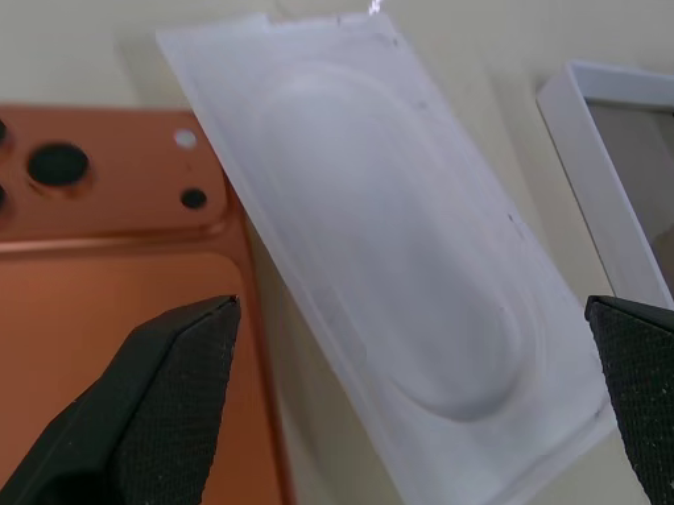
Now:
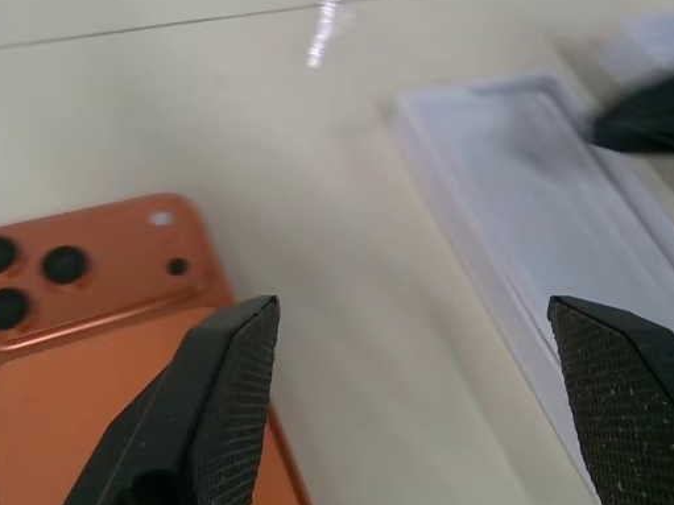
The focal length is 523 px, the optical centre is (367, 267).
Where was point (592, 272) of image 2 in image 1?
hidden
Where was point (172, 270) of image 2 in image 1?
[185, 202]
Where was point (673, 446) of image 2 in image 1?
on the gripper
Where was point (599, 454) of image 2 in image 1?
on the gripper
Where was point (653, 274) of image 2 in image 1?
out of view
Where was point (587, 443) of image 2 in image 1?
on the gripper
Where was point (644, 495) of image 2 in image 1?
on the gripper
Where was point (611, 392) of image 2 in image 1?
on the gripper
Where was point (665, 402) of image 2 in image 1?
on the gripper
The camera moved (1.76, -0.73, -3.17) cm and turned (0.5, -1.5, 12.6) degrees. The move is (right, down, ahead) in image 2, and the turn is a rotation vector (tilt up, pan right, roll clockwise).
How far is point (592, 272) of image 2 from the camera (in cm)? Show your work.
In image 1: hidden, so can't triangulate
Depth ≈ 23.6 cm
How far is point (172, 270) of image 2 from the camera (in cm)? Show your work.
In image 1: (185, 202)
Lens distortion: small
Without the rotation = (185, 202) rotated by (-0.5, 1.5, -12.6) degrees = (191, 247)
Disparity in y = 247 − 270 = -23 px
Pixels from centre = 247 − 267 = -20 px
Depth = (focal length × move down − pixels from centre × move ahead) / disparity = (523 × (-0.73) − (-20) × (-3.17)) / (-23) = (-381.79 − 63.4) / (-23) = -445.19 / (-23) = 19.4 cm
